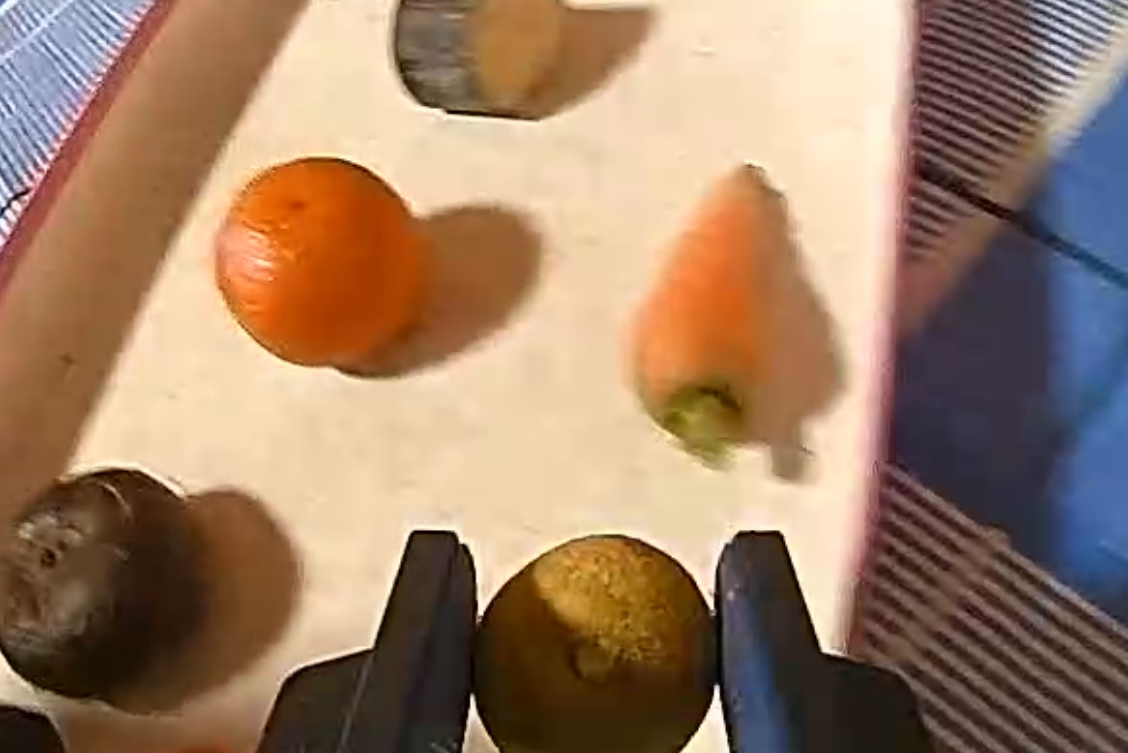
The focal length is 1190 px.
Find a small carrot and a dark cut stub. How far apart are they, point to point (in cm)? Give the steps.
Small carrot: pixel (714, 310), depth ≈ 18.9 cm
Dark cut stub: pixel (480, 39), depth ≈ 24.2 cm
Gap in the image plane ≈ 6.8 cm
Depth gap = 24.2 - 18.9 = 5.3 cm
Straight-line distance = sqrt(gap in the image plane^2 + depth gap^2) = sqrt(6.8^2 + 5.3^2) = 8.6 cm
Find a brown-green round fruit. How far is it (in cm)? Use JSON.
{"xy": [596, 688], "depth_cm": 10.4}
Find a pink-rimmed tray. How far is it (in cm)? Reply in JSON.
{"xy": [31, 291], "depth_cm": 24.8}
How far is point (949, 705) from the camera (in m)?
0.159
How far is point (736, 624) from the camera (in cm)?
10.3
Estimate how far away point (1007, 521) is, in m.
0.174
